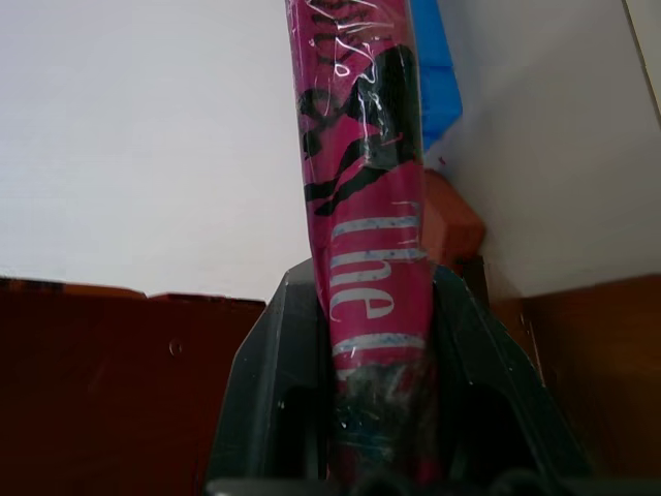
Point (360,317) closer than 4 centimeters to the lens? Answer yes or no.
No
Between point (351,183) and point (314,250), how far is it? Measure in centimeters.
1.3
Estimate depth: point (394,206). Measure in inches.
2.5
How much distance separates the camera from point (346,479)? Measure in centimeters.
6.0
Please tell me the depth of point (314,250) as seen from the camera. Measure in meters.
0.068
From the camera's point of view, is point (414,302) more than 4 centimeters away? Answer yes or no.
Yes
